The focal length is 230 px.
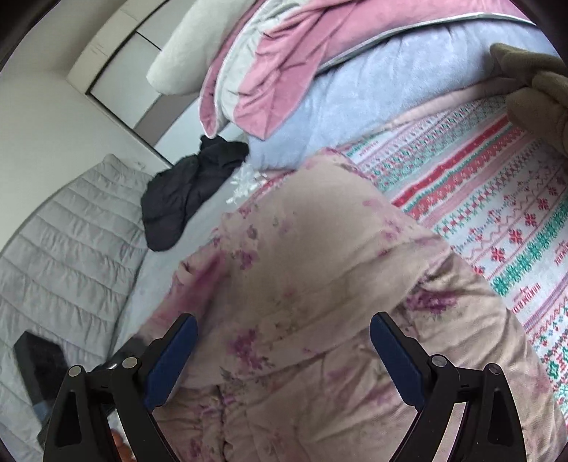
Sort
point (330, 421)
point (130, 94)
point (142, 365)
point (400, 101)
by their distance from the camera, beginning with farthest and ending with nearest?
point (130, 94), point (400, 101), point (330, 421), point (142, 365)

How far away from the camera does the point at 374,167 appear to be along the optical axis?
289 mm

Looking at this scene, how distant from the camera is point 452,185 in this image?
19.4 cm

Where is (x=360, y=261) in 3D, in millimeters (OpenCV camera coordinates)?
(59, 23, 165)

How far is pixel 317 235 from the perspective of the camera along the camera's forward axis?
20.5cm

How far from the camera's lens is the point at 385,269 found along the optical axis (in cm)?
14.8

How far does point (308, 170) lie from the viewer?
9.59 inches

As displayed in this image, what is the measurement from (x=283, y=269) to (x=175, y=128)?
2.051 m

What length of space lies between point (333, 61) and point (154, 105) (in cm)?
199.7

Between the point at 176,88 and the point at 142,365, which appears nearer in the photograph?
the point at 142,365

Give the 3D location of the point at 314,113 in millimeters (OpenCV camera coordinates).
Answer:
(48, -184, 314)

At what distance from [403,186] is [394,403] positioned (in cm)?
23.0

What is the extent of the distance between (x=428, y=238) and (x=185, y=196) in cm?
70.5

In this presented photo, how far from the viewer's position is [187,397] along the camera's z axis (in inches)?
8.43

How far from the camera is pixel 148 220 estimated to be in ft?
2.326

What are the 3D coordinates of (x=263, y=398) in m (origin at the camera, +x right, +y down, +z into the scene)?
(-0.019, 0.152, 0.164)

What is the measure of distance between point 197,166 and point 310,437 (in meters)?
0.761

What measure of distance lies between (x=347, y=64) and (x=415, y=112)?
125 millimetres

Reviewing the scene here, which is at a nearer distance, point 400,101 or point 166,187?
point 400,101

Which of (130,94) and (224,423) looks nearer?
(224,423)

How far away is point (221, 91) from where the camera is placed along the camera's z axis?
319 millimetres

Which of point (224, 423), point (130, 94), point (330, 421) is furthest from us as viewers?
point (130, 94)

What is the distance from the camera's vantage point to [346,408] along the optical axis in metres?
0.116
